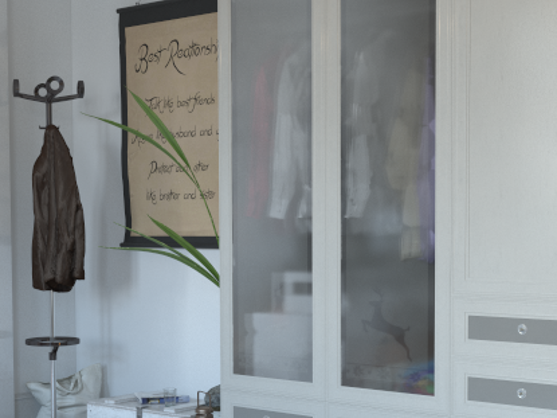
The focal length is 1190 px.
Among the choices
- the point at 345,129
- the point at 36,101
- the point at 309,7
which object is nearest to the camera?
the point at 36,101

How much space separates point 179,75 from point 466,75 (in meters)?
2.00

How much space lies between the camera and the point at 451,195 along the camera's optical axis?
3772mm

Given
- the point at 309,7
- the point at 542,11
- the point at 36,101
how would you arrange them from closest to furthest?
the point at 542,11 → the point at 36,101 → the point at 309,7

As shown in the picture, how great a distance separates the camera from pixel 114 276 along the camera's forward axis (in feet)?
18.9

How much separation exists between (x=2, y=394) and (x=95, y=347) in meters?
0.58

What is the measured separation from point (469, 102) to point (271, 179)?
10.2ft

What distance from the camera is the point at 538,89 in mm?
3603

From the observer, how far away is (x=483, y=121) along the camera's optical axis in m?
3.71

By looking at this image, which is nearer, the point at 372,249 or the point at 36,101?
the point at 36,101

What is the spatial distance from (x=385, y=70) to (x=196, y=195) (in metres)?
1.82

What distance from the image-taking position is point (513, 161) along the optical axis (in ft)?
12.0

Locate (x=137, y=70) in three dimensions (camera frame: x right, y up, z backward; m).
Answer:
(-0.66, 0.65, -5.62)

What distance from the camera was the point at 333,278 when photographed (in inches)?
159

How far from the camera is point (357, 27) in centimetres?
724

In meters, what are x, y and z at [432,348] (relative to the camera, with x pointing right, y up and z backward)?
(0.83, -0.76, -6.51)

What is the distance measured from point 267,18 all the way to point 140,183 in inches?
76.1

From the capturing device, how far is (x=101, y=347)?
230 inches

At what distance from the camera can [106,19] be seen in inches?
228

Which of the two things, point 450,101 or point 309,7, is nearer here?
point 450,101

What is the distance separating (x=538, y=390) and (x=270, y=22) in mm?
4005

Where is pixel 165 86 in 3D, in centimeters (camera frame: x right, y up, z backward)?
(-52, 56, -551)

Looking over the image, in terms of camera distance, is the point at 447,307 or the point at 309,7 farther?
the point at 309,7
